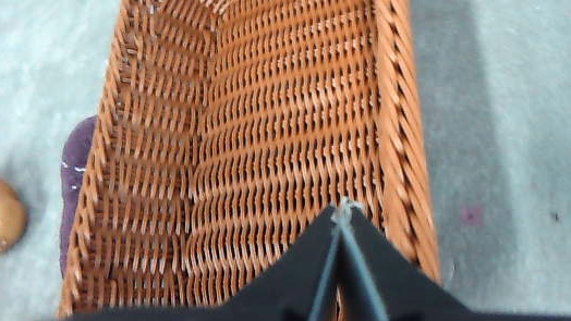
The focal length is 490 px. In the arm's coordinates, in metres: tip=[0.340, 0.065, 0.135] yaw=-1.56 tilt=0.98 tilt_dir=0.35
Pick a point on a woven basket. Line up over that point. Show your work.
Woven basket: at (258, 102)
Spot straight below the gripper: (457, 295)
Gap right in the image ≈ -0.106 m
Gap up in the image ≈ 0.117 m
Image right, in the arm's axes = (cos(yaw), sin(yaw)) = (cos(-1.56), sin(-1.56)) = (0.011, -1.000)
Image up, in the arm's axes = (-sin(yaw), cos(yaw)) = (1.000, 0.011)
Move = gap right × image right + gap up × image up = -0.106 × (0.011, -1.000) + 0.117 × (1.000, 0.011) = (0.116, 0.107) m
Target = tip + move = (0.340, 0.065) + (0.116, 0.107) = (0.456, 0.172) m
Distance to move = √(0.116² + 0.107²) = 0.158 m
Lined up already (within 0.02 m)? 0.158 ≥ 0.02, so no
